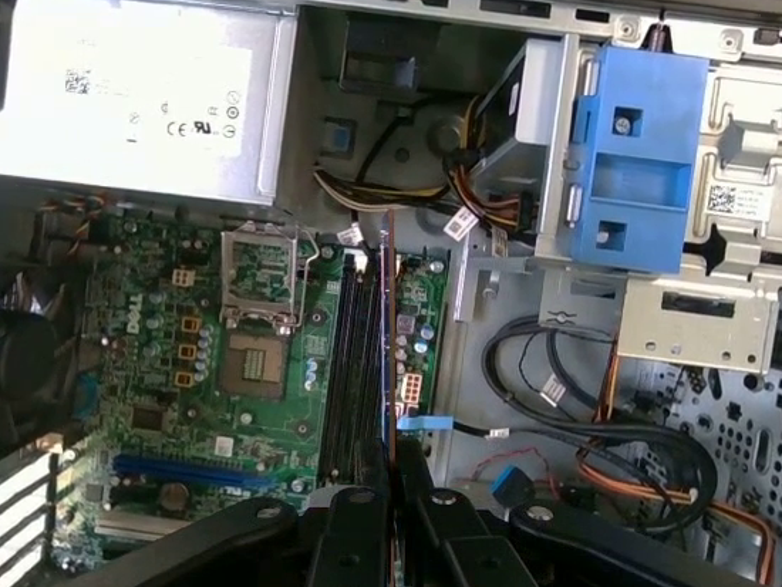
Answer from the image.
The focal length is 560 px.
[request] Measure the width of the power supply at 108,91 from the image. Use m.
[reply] 0.075 m.
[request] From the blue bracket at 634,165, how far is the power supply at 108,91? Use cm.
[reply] 21.0 cm.
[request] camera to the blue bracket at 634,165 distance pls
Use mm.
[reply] 214 mm.
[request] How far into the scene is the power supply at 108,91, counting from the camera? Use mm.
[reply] 226 mm.
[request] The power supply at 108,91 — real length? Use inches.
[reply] 4.2 in.
